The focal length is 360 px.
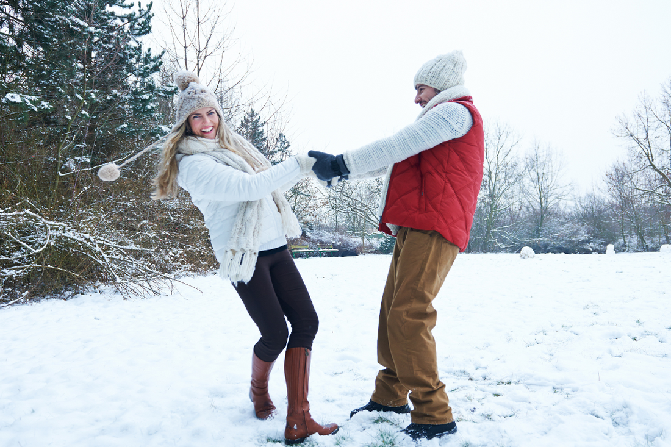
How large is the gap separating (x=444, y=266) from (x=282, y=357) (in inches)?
78.3

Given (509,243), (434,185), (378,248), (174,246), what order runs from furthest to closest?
(509,243), (378,248), (174,246), (434,185)

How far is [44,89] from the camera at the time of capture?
25.4 ft

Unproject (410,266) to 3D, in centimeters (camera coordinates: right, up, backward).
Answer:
(38, -22, -184)

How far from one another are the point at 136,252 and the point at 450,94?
7.05 metres

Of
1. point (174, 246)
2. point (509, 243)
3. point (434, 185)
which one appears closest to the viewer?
point (434, 185)

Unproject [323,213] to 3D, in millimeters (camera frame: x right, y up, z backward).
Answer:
(-618, 507, -18781)

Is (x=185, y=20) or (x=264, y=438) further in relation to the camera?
(x=185, y=20)

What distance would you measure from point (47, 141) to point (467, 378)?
889 cm

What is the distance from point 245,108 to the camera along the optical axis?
9.09 m

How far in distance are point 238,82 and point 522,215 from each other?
26.6 metres

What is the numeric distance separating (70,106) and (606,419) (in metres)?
9.93

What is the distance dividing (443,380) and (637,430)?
45.8 inches

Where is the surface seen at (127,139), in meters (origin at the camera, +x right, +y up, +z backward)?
(-5.32, 2.14, -9.26)

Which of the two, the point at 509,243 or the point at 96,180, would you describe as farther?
the point at 509,243

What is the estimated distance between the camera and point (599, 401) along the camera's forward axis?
2.04 meters

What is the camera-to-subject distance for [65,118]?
24.2 ft

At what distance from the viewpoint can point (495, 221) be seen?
27.1 metres

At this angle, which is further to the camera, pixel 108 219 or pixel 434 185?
pixel 108 219

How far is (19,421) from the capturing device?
204cm

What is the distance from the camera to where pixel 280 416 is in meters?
2.10

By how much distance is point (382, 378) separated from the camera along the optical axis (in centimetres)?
213

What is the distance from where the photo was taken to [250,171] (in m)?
2.05
